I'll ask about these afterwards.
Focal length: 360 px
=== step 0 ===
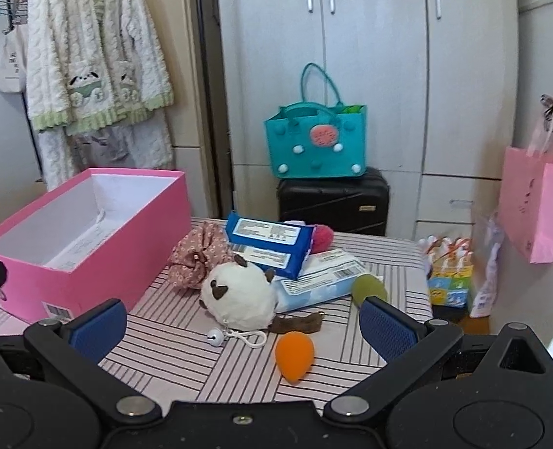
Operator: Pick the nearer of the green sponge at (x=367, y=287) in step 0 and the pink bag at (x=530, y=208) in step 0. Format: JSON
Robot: {"result": "green sponge"}
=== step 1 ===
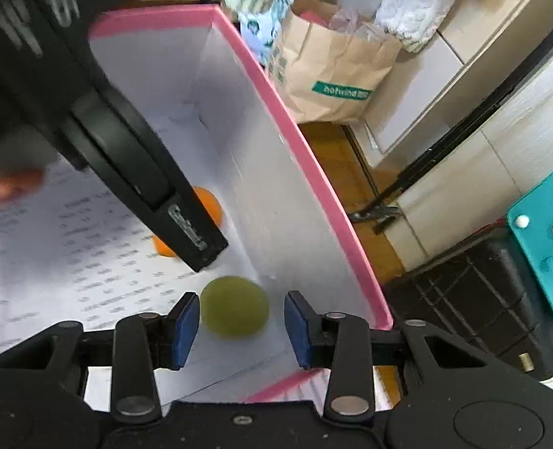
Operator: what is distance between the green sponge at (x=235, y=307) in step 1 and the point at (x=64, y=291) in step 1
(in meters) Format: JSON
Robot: {"result_m": 0.111}
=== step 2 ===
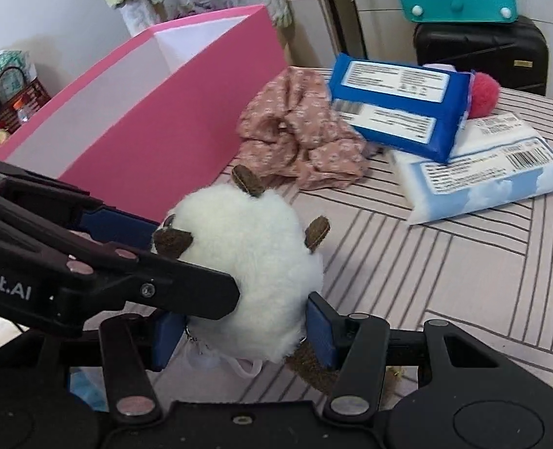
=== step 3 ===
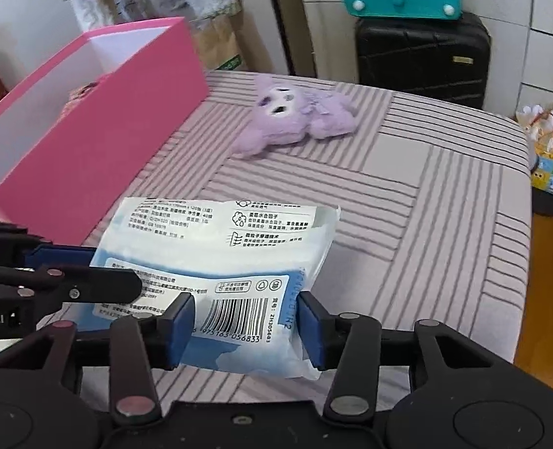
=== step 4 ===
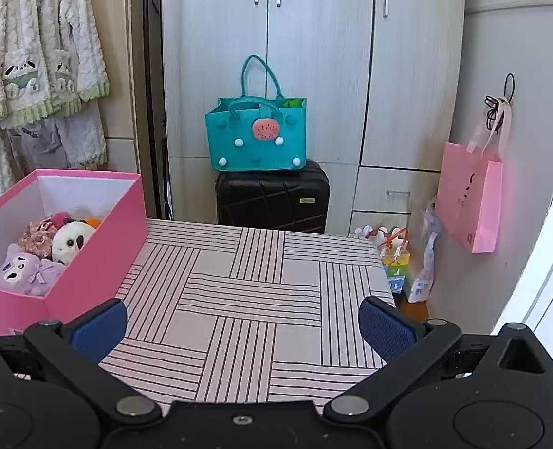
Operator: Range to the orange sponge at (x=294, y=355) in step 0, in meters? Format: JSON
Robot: {"result_m": 0.335}
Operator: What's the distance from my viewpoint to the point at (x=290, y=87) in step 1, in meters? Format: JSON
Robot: {"result_m": 0.927}
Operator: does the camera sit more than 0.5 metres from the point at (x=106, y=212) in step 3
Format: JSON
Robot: {"result": false}
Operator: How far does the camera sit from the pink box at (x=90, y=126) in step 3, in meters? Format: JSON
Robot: {"result_m": 0.290}
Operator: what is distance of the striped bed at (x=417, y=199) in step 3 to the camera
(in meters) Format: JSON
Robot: {"result_m": 0.282}
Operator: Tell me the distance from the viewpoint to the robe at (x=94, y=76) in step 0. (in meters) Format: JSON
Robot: {"result_m": 0.994}
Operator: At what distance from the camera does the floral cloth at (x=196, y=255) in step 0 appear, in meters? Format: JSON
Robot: {"result_m": 0.449}
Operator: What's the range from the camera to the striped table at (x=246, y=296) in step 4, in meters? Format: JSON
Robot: {"result_m": 0.465}
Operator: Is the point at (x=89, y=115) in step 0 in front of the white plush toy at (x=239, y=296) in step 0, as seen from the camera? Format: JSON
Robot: {"result": false}
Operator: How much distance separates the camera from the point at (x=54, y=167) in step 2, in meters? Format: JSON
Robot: {"result_m": 0.373}
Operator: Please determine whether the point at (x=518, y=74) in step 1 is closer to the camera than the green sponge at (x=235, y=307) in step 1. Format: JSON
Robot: {"result": false}
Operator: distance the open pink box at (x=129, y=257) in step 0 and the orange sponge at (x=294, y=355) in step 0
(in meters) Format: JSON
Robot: {"result_m": 0.230}
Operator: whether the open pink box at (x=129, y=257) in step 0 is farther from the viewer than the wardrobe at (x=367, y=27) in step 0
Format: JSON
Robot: {"result": false}
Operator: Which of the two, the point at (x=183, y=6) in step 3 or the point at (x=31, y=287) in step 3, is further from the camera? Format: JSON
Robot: {"result": "point at (x=183, y=6) in step 3"}
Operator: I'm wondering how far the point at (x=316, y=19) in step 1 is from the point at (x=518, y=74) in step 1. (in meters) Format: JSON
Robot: {"result_m": 0.583}
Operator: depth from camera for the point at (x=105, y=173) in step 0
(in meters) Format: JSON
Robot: {"result_m": 0.588}
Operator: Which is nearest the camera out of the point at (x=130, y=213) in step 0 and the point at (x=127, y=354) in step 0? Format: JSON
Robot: {"result": "point at (x=127, y=354) in step 0"}
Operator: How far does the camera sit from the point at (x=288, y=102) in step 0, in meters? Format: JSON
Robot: {"result_m": 1.203}
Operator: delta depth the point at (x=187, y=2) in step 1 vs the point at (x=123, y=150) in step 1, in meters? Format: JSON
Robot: {"result_m": 1.121}
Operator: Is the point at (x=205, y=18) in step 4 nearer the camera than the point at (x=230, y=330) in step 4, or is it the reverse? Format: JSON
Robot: {"result": "point at (x=230, y=330) in step 4"}
